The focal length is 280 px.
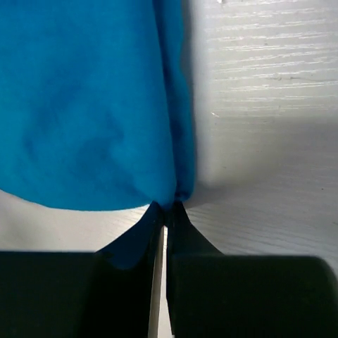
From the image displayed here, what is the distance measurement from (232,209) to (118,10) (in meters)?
0.093

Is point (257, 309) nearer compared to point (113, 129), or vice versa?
point (257, 309)

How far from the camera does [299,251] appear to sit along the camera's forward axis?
0.396ft

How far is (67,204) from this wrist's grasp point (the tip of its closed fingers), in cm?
5.7

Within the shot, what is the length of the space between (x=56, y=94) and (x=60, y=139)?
2.1 cm

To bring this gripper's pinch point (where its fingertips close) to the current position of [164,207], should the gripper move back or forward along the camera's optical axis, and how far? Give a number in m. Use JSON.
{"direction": "back", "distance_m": 0.021}

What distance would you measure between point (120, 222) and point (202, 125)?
107mm

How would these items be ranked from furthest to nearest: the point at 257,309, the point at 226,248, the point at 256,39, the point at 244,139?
the point at 226,248, the point at 244,139, the point at 256,39, the point at 257,309

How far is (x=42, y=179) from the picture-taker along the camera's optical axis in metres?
0.150

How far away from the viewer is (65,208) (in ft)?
0.519

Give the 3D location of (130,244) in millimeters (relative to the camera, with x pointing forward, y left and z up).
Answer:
(83, 12, -23)

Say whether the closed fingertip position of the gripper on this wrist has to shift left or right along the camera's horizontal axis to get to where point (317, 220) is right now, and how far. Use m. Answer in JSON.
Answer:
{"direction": "right", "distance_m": 0.059}

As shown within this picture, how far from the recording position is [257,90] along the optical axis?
0.301 feet

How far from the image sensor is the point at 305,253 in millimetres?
119

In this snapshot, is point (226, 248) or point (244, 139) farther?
point (226, 248)

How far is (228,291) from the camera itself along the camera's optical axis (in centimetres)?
3.0

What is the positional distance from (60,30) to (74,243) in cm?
20.4

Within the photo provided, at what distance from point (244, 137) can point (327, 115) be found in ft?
0.097

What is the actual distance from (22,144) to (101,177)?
0.146 feet

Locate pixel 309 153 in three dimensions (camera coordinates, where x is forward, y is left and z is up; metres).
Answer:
(0.094, -0.049, 0.005)

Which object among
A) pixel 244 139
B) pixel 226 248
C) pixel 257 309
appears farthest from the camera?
pixel 226 248

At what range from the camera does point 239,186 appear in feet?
0.389

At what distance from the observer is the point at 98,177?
137mm

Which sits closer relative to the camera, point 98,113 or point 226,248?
point 98,113

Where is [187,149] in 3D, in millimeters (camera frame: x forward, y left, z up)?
(119, -8, 9)

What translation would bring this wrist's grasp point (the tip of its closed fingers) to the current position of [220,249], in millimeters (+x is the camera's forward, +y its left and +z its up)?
(1, -28, -26)

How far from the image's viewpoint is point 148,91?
0.103m
